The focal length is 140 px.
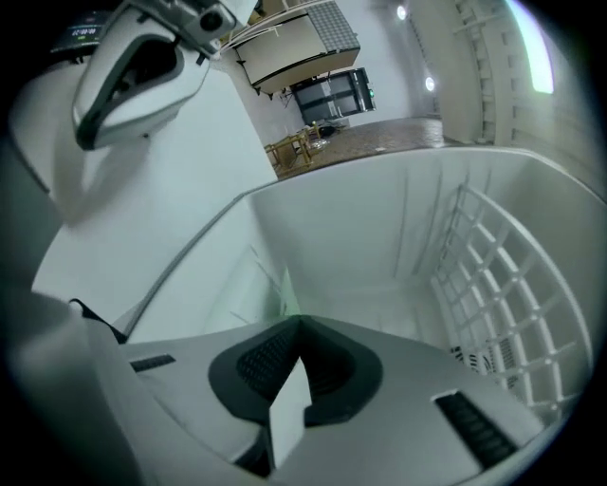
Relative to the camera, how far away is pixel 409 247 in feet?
0.545

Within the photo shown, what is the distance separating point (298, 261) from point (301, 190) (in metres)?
0.102

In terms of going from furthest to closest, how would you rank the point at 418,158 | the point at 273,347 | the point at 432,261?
the point at 432,261, the point at 418,158, the point at 273,347

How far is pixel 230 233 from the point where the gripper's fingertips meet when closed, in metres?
0.095

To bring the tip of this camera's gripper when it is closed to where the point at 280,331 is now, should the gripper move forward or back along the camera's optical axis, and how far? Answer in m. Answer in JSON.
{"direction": "back", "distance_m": 0.025}

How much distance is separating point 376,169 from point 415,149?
48 mm

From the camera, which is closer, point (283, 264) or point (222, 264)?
point (222, 264)

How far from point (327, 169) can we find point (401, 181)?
0.080m

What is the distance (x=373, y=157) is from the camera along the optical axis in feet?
0.400

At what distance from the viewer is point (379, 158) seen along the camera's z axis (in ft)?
0.394

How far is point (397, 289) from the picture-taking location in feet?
0.670

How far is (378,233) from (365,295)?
11.4 cm

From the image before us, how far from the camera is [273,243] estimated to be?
198 mm

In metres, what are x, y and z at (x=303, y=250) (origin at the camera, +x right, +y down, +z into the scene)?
(0.004, 0.012, 0.198)

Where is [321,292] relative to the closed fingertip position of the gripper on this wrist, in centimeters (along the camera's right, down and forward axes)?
(4.3, 3.6, 13.3)

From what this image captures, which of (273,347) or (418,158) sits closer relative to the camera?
(273,347)

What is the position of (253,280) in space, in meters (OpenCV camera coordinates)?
(-0.054, 0.045, 0.156)

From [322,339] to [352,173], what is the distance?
147 mm

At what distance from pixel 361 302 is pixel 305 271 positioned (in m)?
0.107

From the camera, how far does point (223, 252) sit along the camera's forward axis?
0.128 meters

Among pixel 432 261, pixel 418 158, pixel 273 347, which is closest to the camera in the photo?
pixel 273 347

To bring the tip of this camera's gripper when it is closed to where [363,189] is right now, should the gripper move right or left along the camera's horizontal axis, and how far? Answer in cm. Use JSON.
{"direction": "right", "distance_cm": 7.4}

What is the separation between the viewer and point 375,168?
127mm

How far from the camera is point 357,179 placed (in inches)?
5.42

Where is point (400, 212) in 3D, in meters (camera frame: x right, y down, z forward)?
(0.114, -0.033, 0.144)

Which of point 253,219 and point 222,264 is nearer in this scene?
point 222,264

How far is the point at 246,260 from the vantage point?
0.153m
